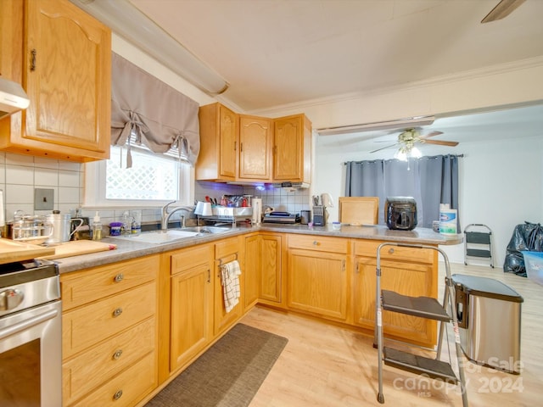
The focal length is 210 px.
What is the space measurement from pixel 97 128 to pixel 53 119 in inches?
7.3

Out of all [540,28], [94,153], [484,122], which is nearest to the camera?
[94,153]

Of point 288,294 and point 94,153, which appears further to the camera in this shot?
point 288,294

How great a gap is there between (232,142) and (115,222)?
1336mm

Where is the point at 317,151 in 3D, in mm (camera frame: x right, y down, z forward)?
(1038, -1171, 4777)

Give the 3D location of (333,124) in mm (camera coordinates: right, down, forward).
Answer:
(752, -970, 2602)

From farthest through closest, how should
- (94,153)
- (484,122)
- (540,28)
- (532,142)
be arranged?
(532,142)
(484,122)
(540,28)
(94,153)

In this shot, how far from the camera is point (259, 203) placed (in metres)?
2.45

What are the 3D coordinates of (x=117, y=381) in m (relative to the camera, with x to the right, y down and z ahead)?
(-0.73, 0.85, 1.02)

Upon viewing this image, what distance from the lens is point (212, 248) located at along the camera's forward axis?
5.25 feet

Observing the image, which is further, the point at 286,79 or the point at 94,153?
the point at 286,79

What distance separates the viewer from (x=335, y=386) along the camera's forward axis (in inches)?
52.8

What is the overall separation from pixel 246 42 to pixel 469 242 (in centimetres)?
503

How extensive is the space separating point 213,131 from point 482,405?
280cm

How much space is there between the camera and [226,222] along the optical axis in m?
2.24

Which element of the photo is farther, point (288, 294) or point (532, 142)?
point (532, 142)

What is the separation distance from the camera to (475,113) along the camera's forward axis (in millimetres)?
2135

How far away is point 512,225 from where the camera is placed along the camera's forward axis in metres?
3.86

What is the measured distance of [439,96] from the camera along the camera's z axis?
2.16 metres

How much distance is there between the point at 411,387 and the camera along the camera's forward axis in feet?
4.38

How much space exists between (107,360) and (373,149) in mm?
4959

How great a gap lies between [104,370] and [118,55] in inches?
76.8

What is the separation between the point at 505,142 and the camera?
3844 millimetres
